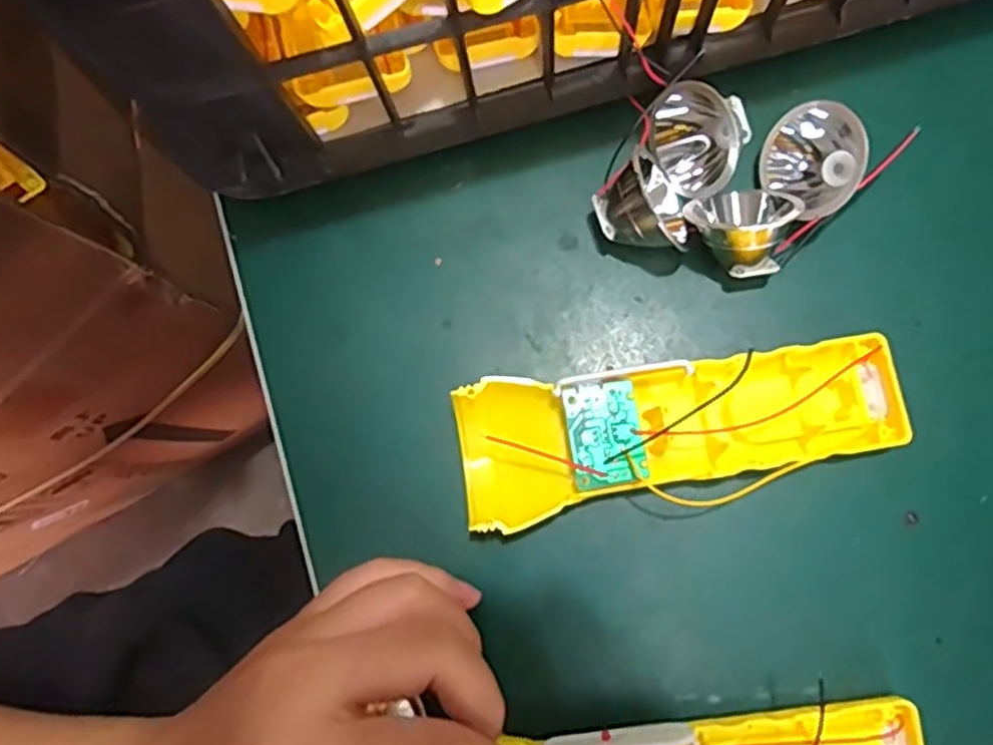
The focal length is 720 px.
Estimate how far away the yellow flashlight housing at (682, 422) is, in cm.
26.7
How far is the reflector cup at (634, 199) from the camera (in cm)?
28.2
